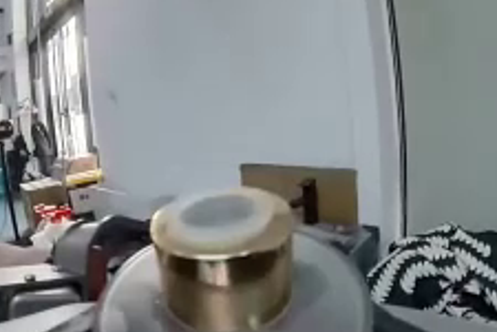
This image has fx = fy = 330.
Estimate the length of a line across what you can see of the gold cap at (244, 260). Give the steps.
Physical span ≈ 2.7 cm
Edges: (159, 275), (292, 252)
Span in the image = sqrt((292 - 159)^2 + (275 - 252)^2) = 135 px
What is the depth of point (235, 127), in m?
1.69
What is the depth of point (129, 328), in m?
0.07
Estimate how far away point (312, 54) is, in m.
1.33
